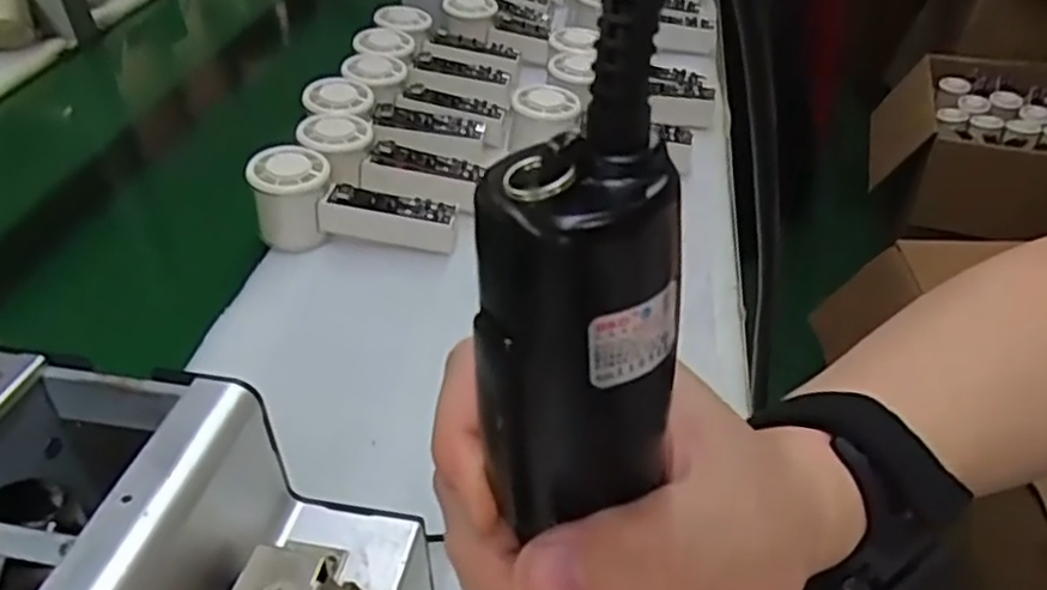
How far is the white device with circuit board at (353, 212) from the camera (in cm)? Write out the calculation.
Endpoints: (255, 206), (455, 209)
Actual span ≈ 14.5 cm
Span in pixels = sqrt((455 - 255)^2 + (209 - 206)^2) = 200 px
Focal length ≈ 770 px
Depth = focal length * actual span / span in pixels = 770 * 14.5 / 200 = 55.8 cm
